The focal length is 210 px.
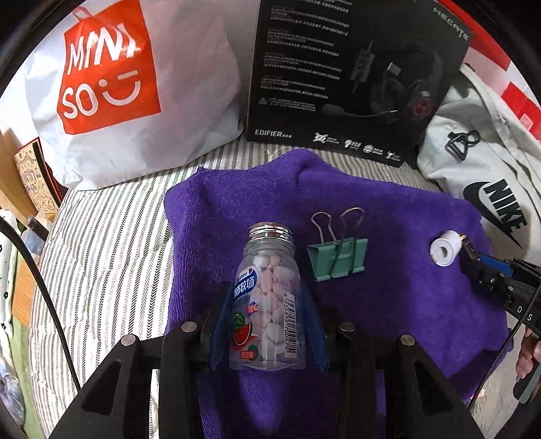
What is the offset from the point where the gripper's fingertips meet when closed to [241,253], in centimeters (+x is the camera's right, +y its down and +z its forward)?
(-1.8, -2.1, 1.3)

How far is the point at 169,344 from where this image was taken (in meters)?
0.061

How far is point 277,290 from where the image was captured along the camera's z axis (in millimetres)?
92

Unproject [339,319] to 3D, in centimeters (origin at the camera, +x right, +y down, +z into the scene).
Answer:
(3.0, 3.6, 7.7)

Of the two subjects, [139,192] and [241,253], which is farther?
[139,192]

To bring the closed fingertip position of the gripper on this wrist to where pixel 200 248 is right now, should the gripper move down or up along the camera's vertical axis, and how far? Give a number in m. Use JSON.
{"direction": "up", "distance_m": 0.026}

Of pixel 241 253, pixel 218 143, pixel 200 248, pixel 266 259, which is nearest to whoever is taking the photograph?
pixel 266 259

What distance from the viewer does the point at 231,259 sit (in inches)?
5.46

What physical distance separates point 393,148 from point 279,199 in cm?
18.1

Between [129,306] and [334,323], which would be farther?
[129,306]

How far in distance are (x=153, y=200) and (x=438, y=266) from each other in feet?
0.949

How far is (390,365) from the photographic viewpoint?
5.8cm

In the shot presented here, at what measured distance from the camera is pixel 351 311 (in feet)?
0.439

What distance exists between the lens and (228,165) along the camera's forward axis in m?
0.197

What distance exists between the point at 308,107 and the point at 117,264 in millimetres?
225

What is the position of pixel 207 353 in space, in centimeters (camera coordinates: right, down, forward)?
(-2.1, 4.2, 6.3)

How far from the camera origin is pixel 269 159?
0.208 meters

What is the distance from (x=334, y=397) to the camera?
0.103m

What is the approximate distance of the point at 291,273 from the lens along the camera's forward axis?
0.103 meters

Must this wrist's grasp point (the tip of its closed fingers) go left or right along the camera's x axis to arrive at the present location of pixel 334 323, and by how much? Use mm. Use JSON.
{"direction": "right", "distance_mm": 28}

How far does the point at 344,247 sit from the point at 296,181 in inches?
2.26

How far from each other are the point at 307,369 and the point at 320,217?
11.5cm

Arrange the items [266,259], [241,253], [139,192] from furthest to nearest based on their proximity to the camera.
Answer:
[139,192], [241,253], [266,259]

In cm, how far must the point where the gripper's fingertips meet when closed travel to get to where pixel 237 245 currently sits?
3.6

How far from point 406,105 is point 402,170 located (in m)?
0.106

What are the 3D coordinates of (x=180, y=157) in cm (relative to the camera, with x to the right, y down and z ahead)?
(-8.0, -7.1, 17.1)

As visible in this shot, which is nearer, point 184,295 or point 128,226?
point 184,295
